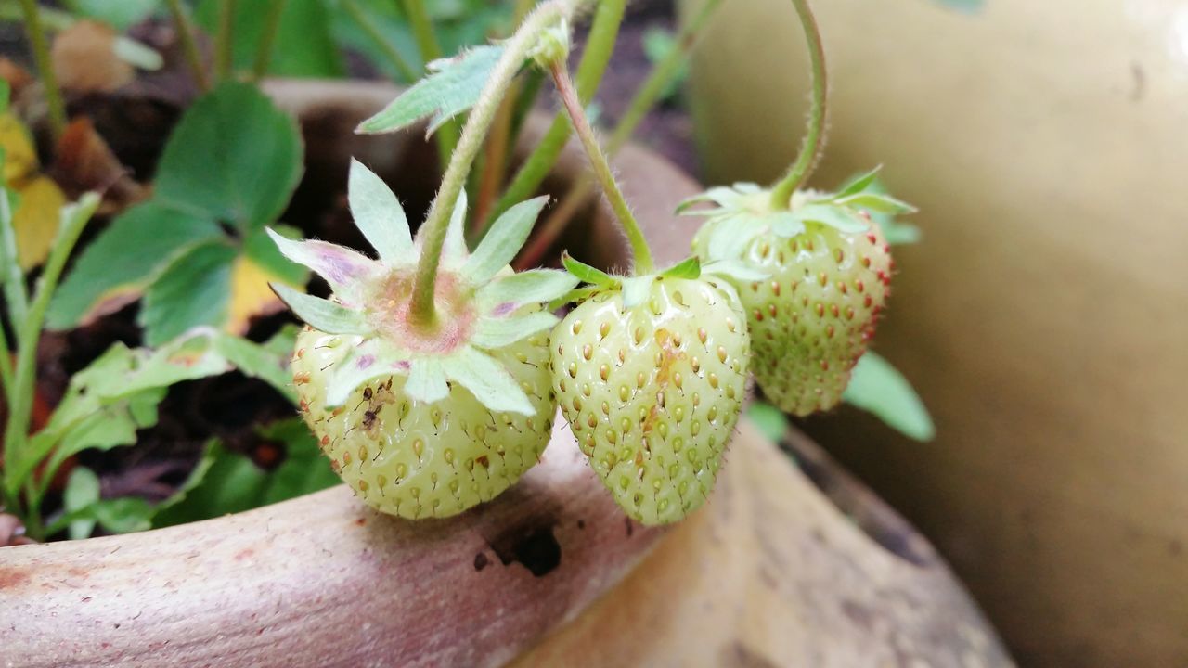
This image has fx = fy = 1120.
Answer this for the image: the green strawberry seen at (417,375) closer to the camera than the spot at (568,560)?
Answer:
yes
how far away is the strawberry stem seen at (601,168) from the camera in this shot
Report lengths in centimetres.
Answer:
11.7 cm
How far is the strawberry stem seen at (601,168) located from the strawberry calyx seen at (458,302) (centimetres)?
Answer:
2.1 cm
